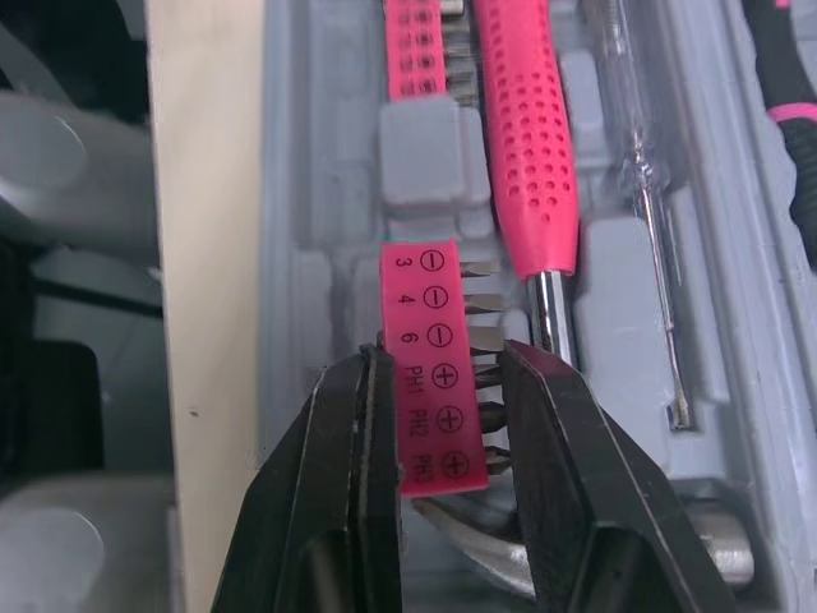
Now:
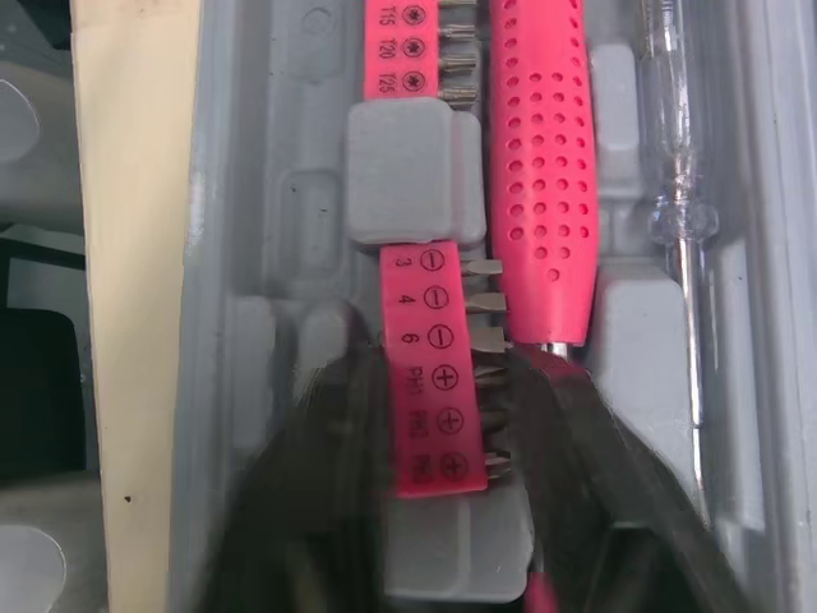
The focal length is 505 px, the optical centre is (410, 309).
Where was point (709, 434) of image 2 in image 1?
[678, 331]
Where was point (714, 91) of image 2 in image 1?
[656, 80]
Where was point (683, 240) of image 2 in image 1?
[645, 190]
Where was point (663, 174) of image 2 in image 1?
[625, 144]
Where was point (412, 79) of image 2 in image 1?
[426, 85]
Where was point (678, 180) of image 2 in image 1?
[637, 147]
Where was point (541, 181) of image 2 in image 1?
[530, 151]
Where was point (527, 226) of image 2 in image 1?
[522, 184]
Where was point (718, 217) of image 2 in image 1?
[669, 171]
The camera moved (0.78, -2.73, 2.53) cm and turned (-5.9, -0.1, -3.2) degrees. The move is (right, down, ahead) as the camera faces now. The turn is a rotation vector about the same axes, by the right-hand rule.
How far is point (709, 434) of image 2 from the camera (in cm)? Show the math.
In image 1: (678, 331)
Lens distortion: small
With the camera's turn undone = (678, 331) rotated by (5.9, 0.1, 3.2) degrees = (679, 294)
Disparity in y = 294 - 434 = -140 px
Pixels from centre = 294 - 309 = -15 px
Depth = (focal length * move down - pixels from centre * move ahead) / disparity = (505 * (-2.73) - (-15) * 2.53) / (-140) = (-1378.65 - (-37.95)) / (-140) = -1340.7 / (-140) = 9.6 cm
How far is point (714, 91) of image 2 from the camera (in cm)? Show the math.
In image 1: (656, 80)
Lens distortion: small
With the camera's turn undone = (656, 80) rotated by (5.9, 0.1, 3.2) degrees = (685, 29)
Disparity in y = 29 - 91 = -62 px
Pixels from centre = 29 - 309 = -280 px
Depth = (focal length * move down - pixels from centre * move ahead) / disparity = (505 * (-2.73) - (-280) * 2.53) / (-62) = (-1378.65 - (-708.4)) / (-62) = -670.25 / (-62) = 10.8 cm
